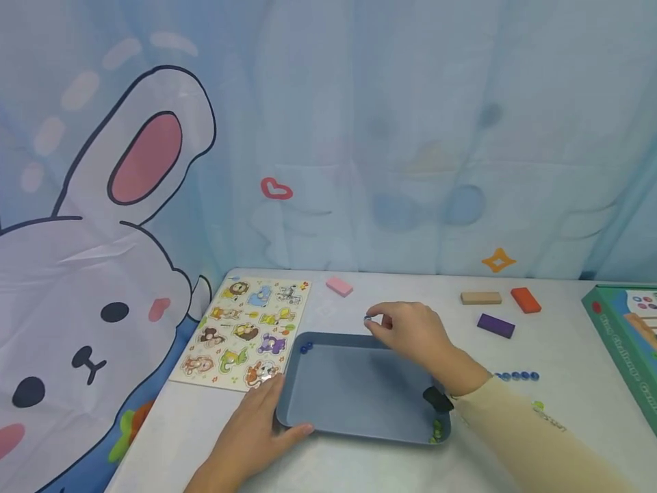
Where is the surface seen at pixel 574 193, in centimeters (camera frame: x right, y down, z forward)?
(42.0, -10.0, 56.8)

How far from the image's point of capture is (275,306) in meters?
0.75

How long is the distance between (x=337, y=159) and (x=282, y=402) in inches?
19.65

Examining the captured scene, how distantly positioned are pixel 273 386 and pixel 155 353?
24.4 cm

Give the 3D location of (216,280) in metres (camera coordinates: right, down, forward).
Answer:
(-0.285, 0.096, 0.830)

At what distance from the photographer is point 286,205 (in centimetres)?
70.1

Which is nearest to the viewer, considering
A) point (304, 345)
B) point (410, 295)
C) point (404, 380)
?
point (404, 380)

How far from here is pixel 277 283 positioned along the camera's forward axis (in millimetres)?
801

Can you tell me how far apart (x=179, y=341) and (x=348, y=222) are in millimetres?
449

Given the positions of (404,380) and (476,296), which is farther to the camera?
(476,296)

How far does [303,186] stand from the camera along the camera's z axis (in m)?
0.66

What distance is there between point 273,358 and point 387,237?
36.9 cm

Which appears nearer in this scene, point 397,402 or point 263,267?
point 397,402

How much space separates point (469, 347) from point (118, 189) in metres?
0.67

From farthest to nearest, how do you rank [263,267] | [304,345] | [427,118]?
1. [263,267]
2. [304,345]
3. [427,118]

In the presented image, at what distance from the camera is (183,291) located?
0.66 metres

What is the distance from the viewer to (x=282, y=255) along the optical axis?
2.711ft

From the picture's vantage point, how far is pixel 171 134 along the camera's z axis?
0.54m

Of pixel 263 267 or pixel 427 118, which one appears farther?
pixel 263 267

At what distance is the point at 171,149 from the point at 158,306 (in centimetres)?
31.5

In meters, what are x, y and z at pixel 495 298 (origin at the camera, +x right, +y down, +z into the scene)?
(0.347, 0.119, 0.688)

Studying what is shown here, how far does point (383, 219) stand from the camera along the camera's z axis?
69.4cm

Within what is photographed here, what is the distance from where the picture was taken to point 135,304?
1.821ft
